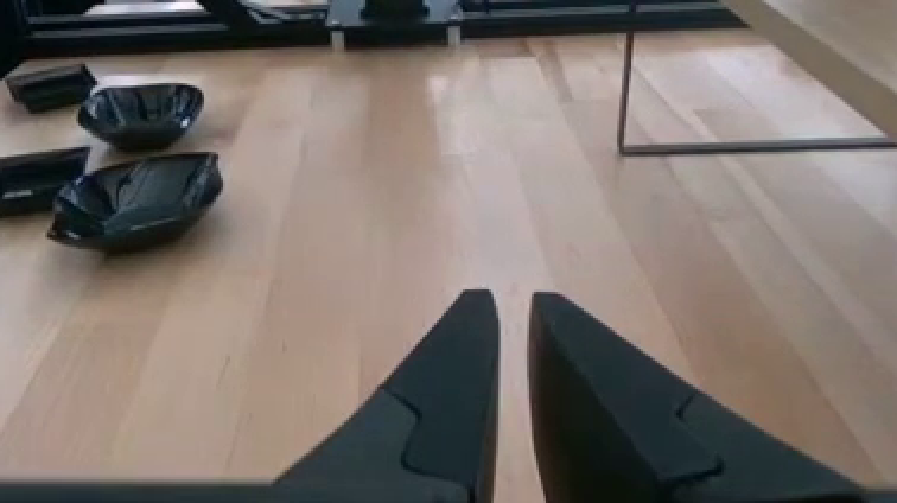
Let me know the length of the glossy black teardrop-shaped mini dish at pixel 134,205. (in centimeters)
9.3 centimeters
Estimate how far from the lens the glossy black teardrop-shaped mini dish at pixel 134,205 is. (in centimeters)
43.6 centimeters
